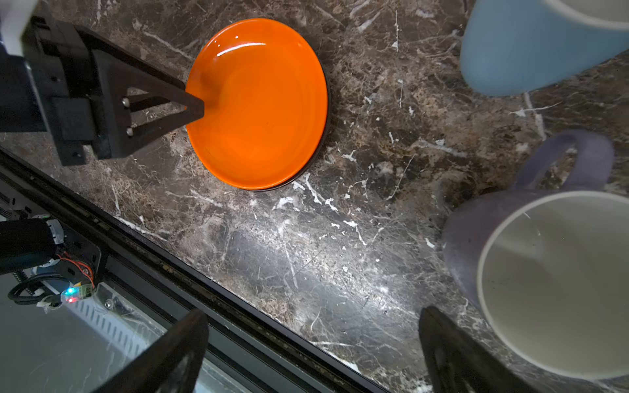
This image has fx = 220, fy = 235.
(1) The surface at x=369, y=119 nearer to the lens than the surface at x=192, y=220? Reply YES or NO.
Solution: YES
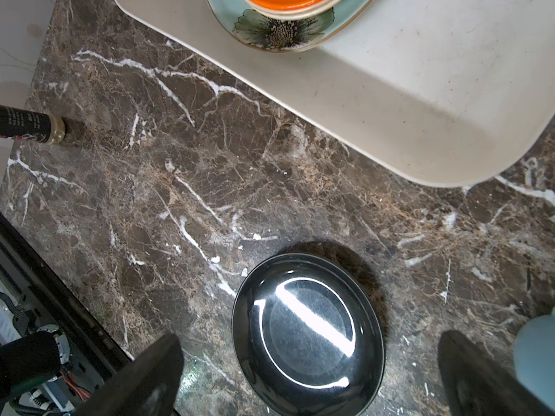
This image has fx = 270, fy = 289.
(2) The surface at x=539, y=259 nearer to the lens than the surface at x=92, y=383? Reply YES or NO.
Solution: YES
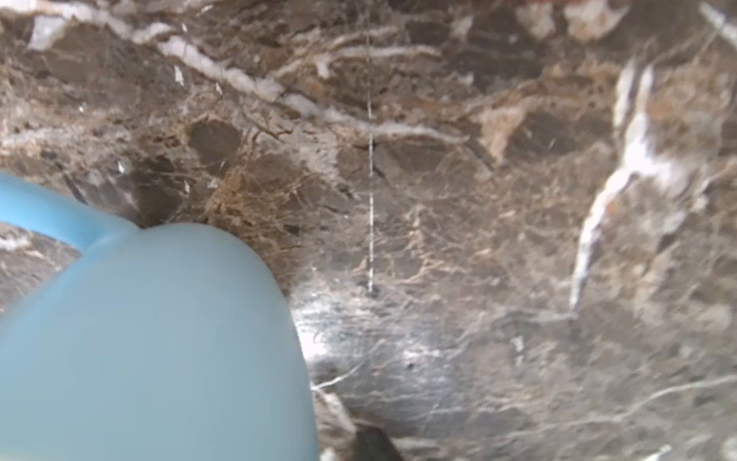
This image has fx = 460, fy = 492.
(3) The surface at x=652, y=146 nearer to the lens than the surface at x=627, y=376? Reply YES or NO.
Solution: YES
